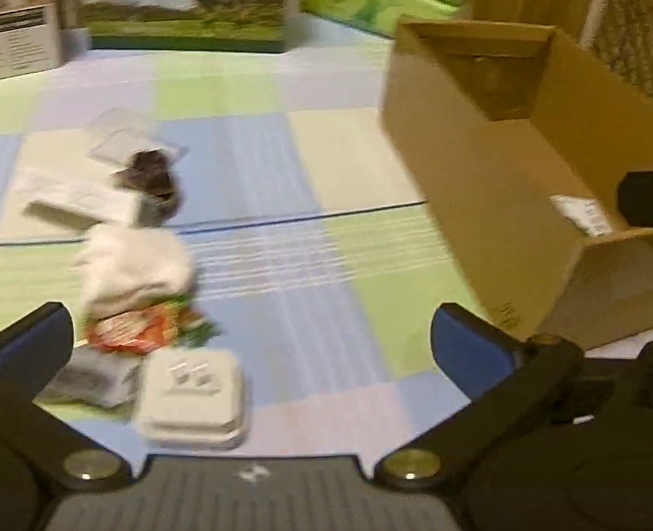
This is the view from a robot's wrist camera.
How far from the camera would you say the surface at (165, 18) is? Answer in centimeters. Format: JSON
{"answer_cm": 63.7}
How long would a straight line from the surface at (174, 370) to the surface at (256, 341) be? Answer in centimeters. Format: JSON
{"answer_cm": 7.7}
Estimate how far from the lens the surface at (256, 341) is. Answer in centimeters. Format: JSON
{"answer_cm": 38.5}
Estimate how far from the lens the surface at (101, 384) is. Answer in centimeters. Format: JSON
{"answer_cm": 31.2}
